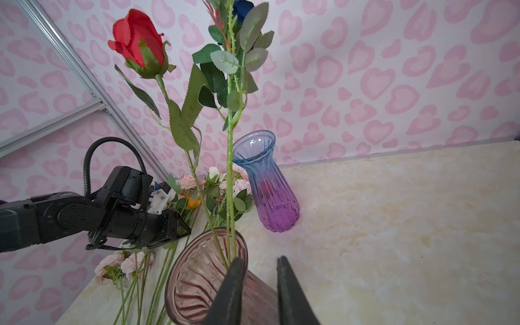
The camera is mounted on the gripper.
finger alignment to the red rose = 5.1 inches to the left, then 4.7 inches up
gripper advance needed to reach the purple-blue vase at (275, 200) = 10.0 inches
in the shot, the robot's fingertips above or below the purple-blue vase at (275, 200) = below
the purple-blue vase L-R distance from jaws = 1.6 inches to the right
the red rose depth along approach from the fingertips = 6.8 inches
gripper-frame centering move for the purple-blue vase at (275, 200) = 1.6 inches to the right, then 6.1 inches down
